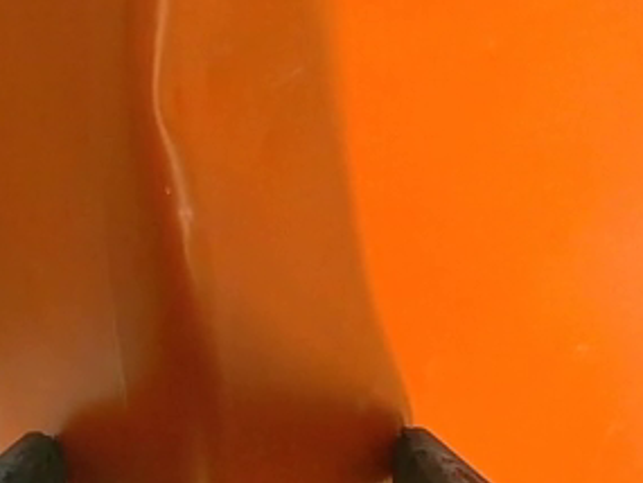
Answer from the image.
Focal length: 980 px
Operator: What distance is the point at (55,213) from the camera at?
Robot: 10.9 centimetres.
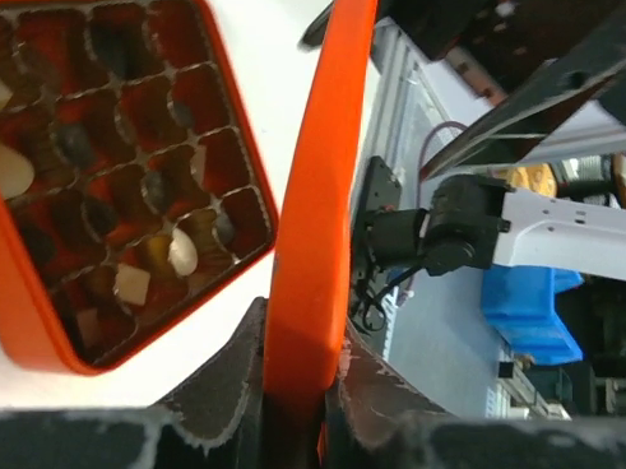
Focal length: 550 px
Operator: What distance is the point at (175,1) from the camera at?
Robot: 33.9 centimetres.
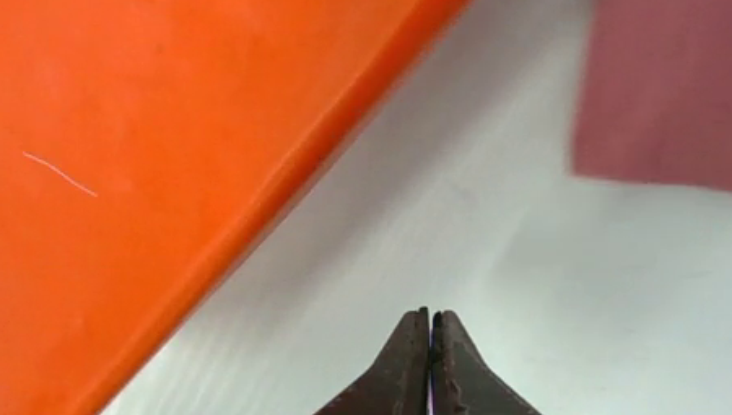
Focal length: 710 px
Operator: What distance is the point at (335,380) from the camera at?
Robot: 20.4 centimetres.
